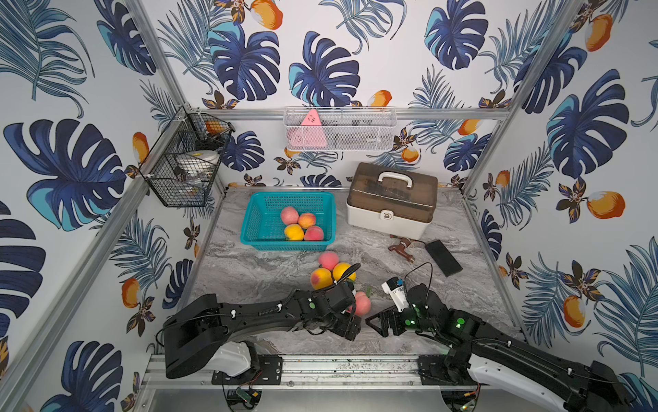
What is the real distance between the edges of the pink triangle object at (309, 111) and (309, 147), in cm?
12.4
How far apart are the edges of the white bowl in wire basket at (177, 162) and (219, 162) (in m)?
0.128
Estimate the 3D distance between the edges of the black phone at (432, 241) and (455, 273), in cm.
14.5
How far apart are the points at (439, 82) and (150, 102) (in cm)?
94.0
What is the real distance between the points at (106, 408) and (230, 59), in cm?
101.0
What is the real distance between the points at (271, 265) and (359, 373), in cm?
47.5
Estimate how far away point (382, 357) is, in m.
0.788
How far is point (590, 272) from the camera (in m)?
0.655
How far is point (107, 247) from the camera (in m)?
0.586
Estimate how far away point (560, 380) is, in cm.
45.5
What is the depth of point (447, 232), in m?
1.083
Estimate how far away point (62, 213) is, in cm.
51.8
